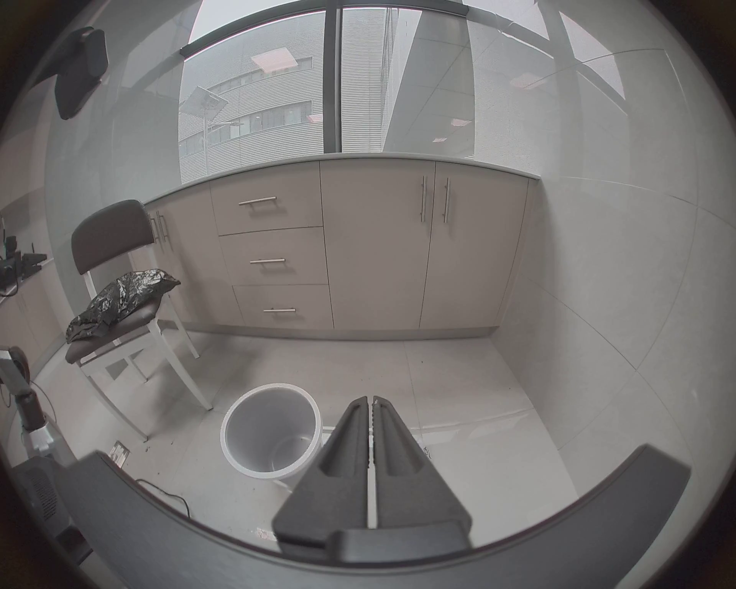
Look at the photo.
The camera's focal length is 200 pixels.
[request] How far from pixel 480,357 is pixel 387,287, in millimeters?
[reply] That's roughly 561 millimeters.
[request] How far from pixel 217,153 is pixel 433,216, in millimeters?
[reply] That's roughly 1271 millimeters.
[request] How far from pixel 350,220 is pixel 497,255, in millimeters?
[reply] That's roughly 564 millimeters.
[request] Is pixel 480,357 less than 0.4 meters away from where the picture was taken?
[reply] nope
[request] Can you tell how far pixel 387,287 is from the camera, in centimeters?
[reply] It's about 76.4 centimeters away.
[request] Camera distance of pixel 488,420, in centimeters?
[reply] Pixel 488,420 sits about 55.2 centimeters away.
